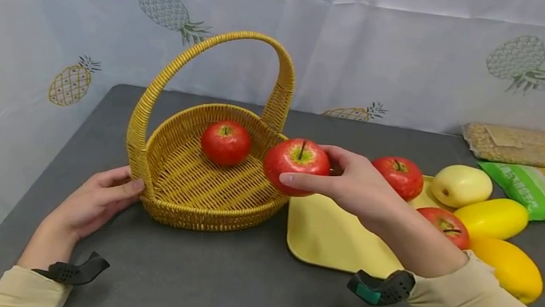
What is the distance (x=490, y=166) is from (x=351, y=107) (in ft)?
0.900

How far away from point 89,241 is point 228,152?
0.250 metres

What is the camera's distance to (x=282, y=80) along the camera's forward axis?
490mm

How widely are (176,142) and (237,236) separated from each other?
8.40 inches

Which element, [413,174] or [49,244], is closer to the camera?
[49,244]

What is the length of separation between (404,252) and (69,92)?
697mm

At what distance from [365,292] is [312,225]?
16.9 centimetres

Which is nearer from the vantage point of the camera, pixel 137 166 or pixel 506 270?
pixel 137 166

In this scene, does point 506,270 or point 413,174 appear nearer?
point 506,270

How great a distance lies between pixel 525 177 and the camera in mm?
654

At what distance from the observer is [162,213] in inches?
18.07

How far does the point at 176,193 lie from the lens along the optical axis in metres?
0.526

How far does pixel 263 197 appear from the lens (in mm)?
562

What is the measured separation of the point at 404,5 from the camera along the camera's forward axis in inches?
21.57

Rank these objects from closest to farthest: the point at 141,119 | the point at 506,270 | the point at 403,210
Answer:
the point at 141,119
the point at 403,210
the point at 506,270

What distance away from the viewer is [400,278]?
0.370m

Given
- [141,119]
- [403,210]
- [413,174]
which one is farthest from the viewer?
[413,174]

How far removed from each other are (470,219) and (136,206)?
50.2cm

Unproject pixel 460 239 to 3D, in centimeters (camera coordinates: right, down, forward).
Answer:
(24.0, 12.3, 49.0)

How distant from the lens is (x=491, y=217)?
21.56 inches

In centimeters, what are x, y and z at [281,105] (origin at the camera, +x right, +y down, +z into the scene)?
(1.3, -8.5, 52.9)

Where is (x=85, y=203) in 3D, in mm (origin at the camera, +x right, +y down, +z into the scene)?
(-228, 69, 381)

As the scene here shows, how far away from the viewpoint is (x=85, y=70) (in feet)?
2.160
